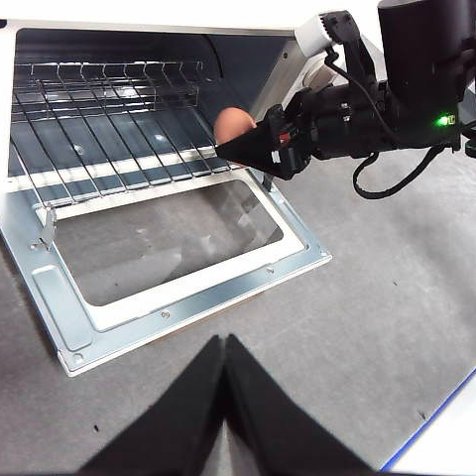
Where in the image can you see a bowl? not in the image
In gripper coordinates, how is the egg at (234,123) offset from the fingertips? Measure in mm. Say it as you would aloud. nine millimetres to the right, twenty-one millimetres up and three hundred fifty-seven millimetres forward
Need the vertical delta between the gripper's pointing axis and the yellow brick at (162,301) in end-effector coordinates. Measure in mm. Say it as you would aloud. yellow brick not found
